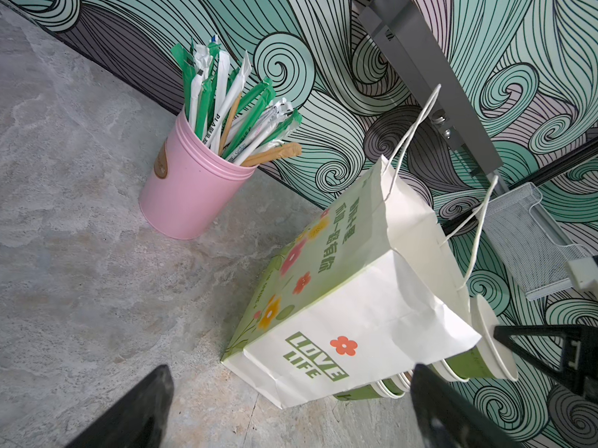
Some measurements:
Question: Is the point at (x=79, y=188) in excess of 700 millimetres from the lens?
Answer: no

Question: Distance of the point at (x=569, y=417) from the lens?
Answer: The depth is 584 millimetres.

Question: Tell which is farther away: the point at (x=309, y=92) or the point at (x=501, y=202).
Answer: The point at (x=501, y=202), by depth.

